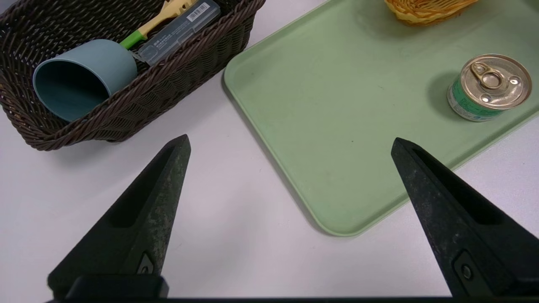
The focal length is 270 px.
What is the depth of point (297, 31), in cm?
37.7
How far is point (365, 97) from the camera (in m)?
0.333
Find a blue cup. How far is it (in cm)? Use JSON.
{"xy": [79, 77], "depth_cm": 32.3}
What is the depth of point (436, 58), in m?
0.335
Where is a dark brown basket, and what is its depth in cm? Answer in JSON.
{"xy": [47, 26], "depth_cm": 33.5}
